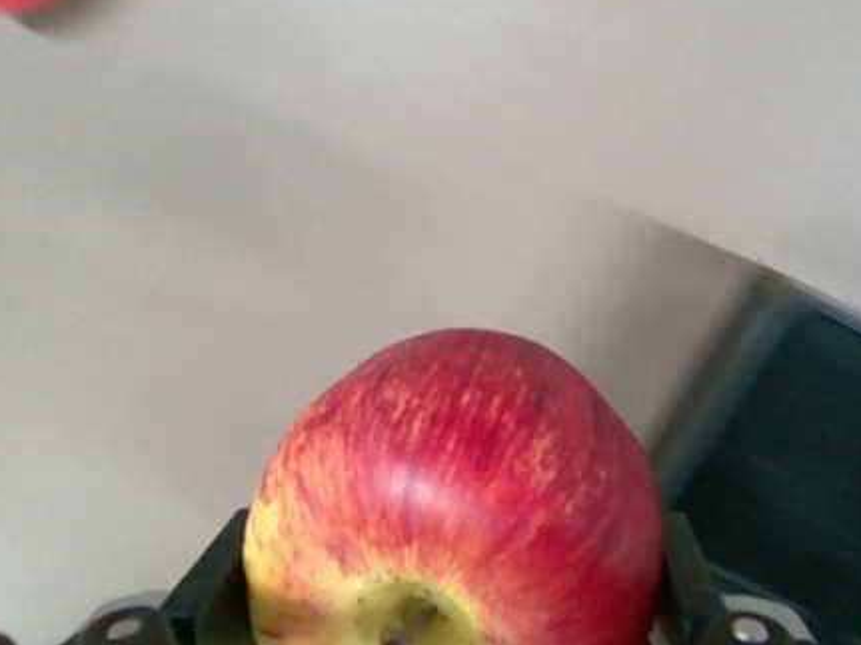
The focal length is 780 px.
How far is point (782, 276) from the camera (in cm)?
39.3
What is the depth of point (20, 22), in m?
0.432
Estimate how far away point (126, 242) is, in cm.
45.1
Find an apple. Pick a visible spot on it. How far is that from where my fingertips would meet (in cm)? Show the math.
Where the fingertips would meet: at (459, 564), depth: about 16.4 cm
Apple: at (454, 528), depth: about 11.4 cm
Ahead = object depth - fingertip depth = 11.4 - 16.4 = -5.0 cm
Right of the fingertips: about 0.2 cm
Down from the fingertips: about -2.4 cm
Distance = sqrt(ahead^2 + right^2 + down^2) = sqrt((-5.0)^2 + 0.2^2 + (-2.4)^2) = 5.5 cm
